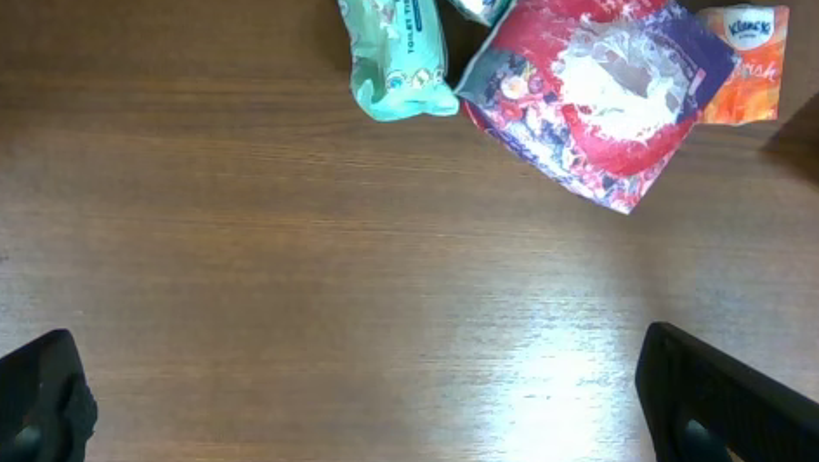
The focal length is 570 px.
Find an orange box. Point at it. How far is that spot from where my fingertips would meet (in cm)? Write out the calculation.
Where the fingertips would meet: pixel (357, 359), depth ~ 9.5 cm
Orange box: pixel (750, 26), depth ~ 36.6 cm
Ahead = object depth - fingertip depth = 36.6 - 9.5 = 27.1 cm
Right of the fingertips ~ 25.5 cm
Down from the fingertips ~ -12.1 cm
Straight-line distance = sqrt(ahead**2 + right**2 + down**2) = sqrt(27.1**2 + 25.5**2 + (-12.1)**2) = 39.1 cm
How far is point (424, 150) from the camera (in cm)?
37.8
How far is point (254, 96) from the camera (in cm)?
35.7
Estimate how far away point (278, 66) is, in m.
0.355
